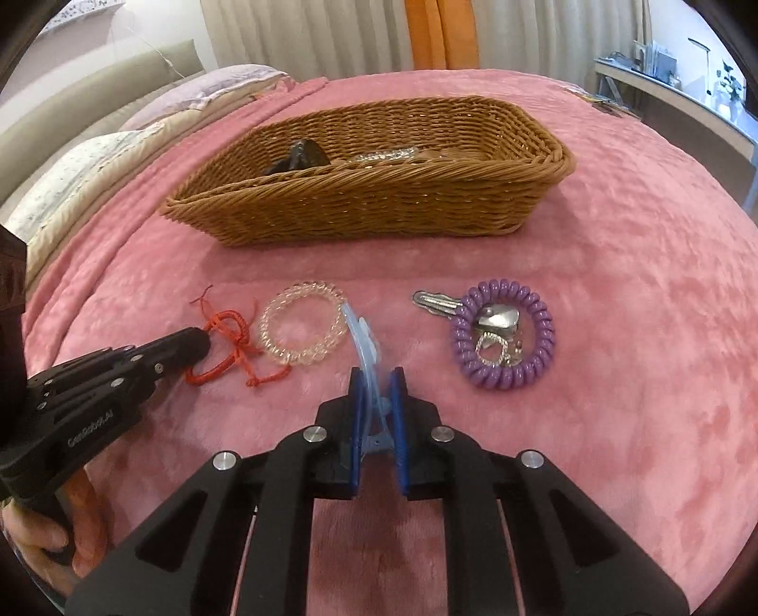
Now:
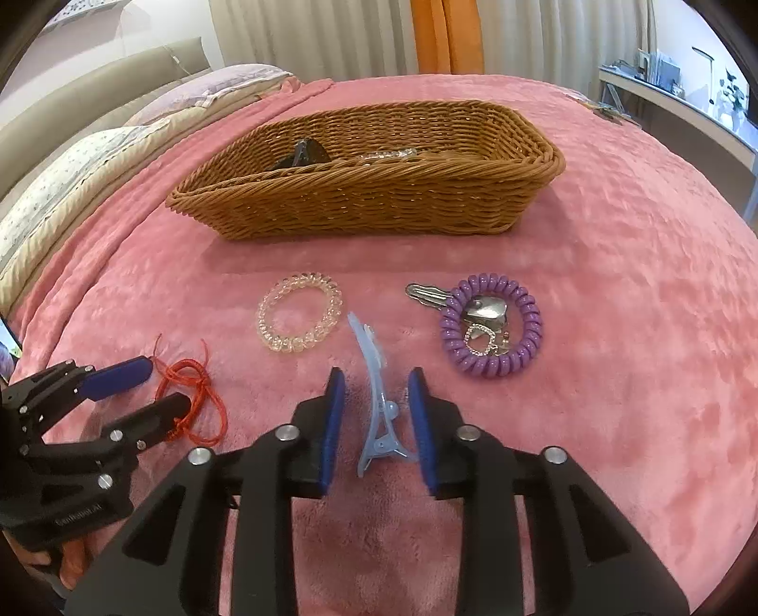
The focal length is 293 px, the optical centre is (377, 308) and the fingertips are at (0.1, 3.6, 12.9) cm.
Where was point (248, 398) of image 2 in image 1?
[253, 418]
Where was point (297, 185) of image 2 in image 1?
[296, 190]
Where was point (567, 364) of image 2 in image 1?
[580, 373]
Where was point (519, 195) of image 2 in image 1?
[528, 196]
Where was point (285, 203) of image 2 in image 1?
[284, 208]
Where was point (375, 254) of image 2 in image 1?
[379, 260]
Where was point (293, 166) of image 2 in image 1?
[291, 169]
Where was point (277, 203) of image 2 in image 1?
[276, 209]
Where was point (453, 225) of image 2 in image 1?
[459, 228]
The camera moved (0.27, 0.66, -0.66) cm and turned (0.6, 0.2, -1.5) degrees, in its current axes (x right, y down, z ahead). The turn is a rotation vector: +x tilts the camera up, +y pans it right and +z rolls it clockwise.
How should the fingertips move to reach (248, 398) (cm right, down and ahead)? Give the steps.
Same point in image 1: (253, 418)
Lens distortion: too large to triangulate
Depth ~ 12.7 cm
Right of the camera ~ -6.2 cm
Down from the camera ~ 4.4 cm
Offset = (right, down, depth) - fingertips = (-6.2, 4.4, 12.7) - (0.1, 3.6, 12.9) = (-6.3, 0.8, -0.2) cm
Between the fingers? no
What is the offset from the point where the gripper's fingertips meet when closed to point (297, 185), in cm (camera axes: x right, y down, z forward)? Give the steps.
Same point in image 1: (296, 190)
Lens distortion: small
Without the rotation = (296, 190) rotated by (-0.6, -0.2, 1.5) degrees = (298, 191)
Shift in y = 191 - 185 = 6 px, too small to triangulate
Depth ~ 14.5 cm
Right of the camera ~ -4.3 cm
Down from the camera ~ -6.6 cm
Offset = (right, down, depth) - fingertips = (-4.3, -6.6, 14.5) - (0.1, 3.6, 12.9) = (-4.4, -10.2, 1.6) cm
Between the fingers? no
